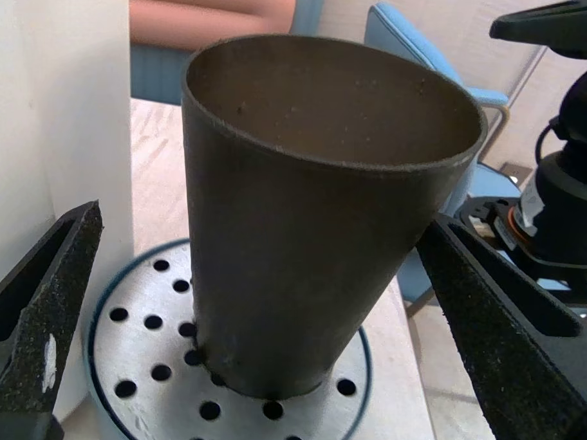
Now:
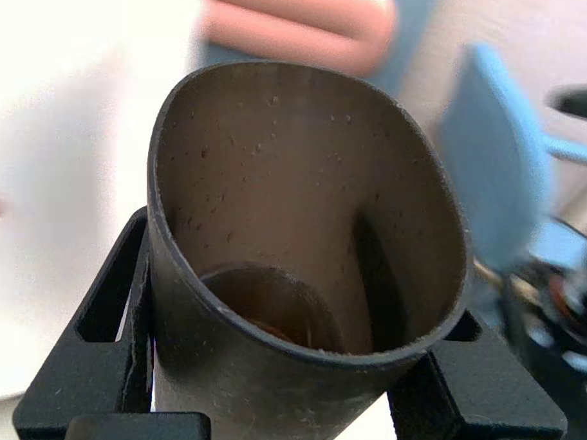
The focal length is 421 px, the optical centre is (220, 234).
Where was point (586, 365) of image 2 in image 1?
[550, 284]
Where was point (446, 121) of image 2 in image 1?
hidden
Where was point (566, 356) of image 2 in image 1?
[537, 280]
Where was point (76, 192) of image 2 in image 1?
[5, 188]
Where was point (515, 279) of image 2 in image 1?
[471, 219]
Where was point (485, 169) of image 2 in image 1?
hidden
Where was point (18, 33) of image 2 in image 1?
out of view
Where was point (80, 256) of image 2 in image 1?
hidden
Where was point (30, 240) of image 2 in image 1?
out of view
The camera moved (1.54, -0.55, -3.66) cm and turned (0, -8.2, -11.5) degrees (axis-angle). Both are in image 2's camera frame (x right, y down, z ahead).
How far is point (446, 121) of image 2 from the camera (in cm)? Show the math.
Match in image 1: hidden, so can't triangulate
Depth by eye ≈ 86.4 cm
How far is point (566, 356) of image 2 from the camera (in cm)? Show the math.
Match in image 1: (537, 280)
Lens distortion: small
Without the rotation = (537, 280) rotated by (0, 8.2, 11.5) degrees = (625, 363)
Disparity in x = 625 - 566 = 59 px
Pixels from centre = 625 - 220 = 405 px
Depth = (focal length * move right - pixels from centre * move ahead) / disparity = (421 * 1.54 - 405 * (-3.66)) / 59 = (648.34 - (-1482.3)) / 59 = 2130.64 / 59 = 36.1 cm
